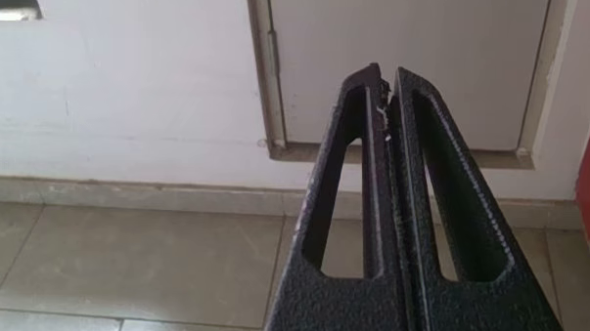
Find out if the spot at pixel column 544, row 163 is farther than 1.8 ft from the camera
Yes.
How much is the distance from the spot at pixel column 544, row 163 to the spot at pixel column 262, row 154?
2.0 ft.
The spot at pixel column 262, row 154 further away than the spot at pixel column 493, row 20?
Yes.
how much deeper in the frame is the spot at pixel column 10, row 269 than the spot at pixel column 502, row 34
1.2 ft.
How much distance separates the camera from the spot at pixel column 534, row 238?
4.7 ft.
